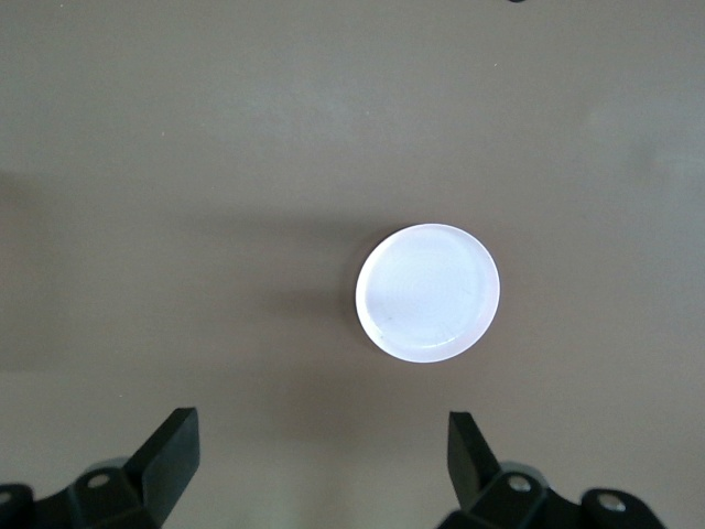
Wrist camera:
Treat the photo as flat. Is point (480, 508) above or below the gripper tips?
Below
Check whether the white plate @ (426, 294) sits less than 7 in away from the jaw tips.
No
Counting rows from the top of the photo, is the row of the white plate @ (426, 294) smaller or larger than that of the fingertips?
Smaller
